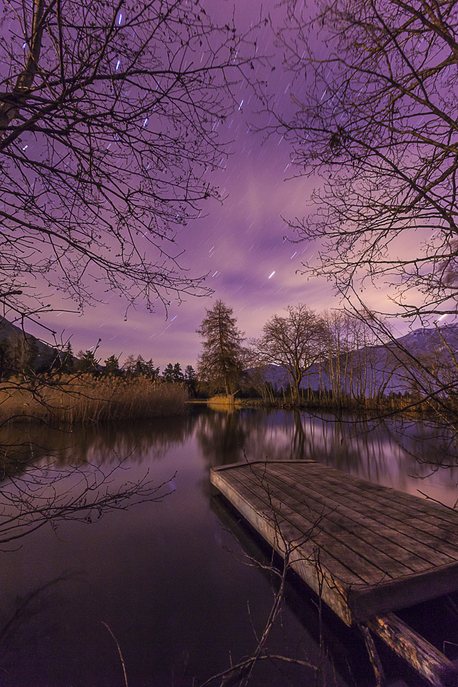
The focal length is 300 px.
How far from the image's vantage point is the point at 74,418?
11.6m

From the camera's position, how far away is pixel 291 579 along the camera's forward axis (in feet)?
9.62

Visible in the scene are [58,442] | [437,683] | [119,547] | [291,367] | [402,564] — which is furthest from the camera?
[291,367]

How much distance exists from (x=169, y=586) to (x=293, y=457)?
6.48 meters

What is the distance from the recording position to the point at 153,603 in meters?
2.62

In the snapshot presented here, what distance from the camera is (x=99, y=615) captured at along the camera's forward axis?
250cm

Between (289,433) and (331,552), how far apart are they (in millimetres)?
11123

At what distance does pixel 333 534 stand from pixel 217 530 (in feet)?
5.93

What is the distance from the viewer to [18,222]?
74.4 inches

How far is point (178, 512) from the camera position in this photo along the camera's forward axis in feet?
15.5

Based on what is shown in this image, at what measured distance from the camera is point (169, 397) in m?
17.9

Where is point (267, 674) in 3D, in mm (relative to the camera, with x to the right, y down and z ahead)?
(251, 2155, 1966)

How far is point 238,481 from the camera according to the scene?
15.4ft

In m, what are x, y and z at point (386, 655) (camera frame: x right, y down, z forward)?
(1.04, 2.04, 1.98)

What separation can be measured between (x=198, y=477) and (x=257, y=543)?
329 cm

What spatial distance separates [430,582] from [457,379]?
5.14 feet

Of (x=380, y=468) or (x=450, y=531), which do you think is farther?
(x=380, y=468)

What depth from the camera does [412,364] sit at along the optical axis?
5.14 ft

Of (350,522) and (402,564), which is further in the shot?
(350,522)

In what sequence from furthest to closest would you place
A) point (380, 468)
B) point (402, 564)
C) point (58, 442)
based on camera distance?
point (58, 442) → point (380, 468) → point (402, 564)

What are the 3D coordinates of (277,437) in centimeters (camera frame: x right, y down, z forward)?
(193, 379, 1209)

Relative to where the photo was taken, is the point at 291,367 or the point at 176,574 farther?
the point at 291,367

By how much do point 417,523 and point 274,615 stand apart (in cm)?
264
